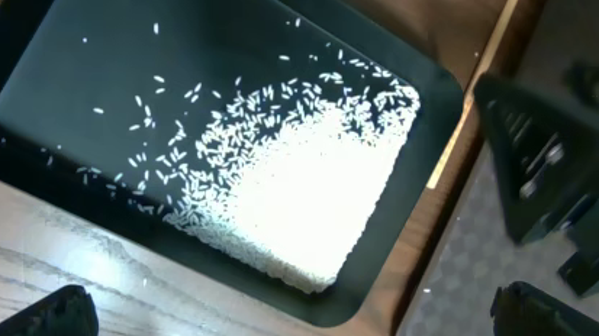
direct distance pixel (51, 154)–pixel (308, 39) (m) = 0.184
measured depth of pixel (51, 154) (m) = 0.294
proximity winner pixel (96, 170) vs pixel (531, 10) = pixel (96, 170)
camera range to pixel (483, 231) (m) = 0.371
